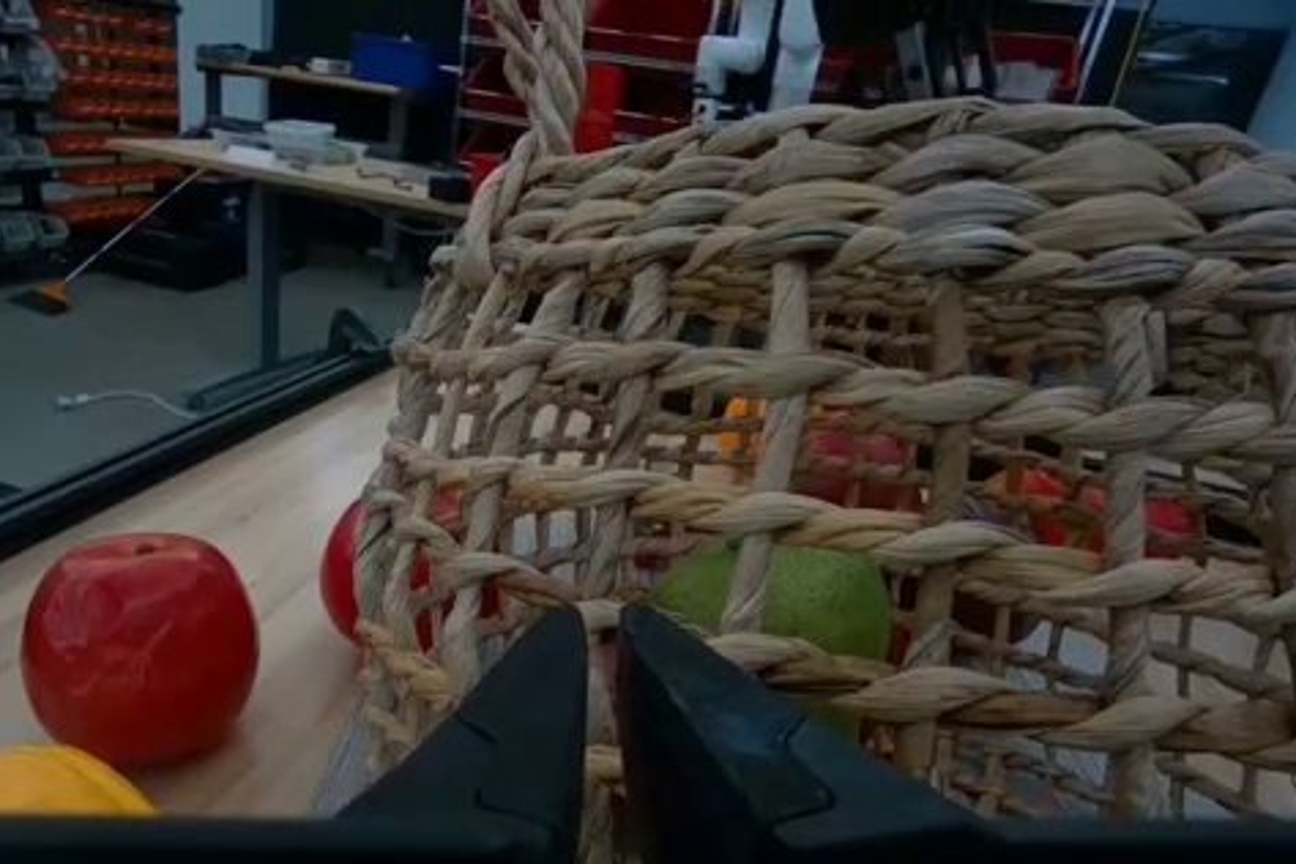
If the camera swivels sideways, in which direction, right or left, is the red apple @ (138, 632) lost before it is ever centred?
Right.
Does the left half of the photo contain more or less of the red apple than the right half?
More.
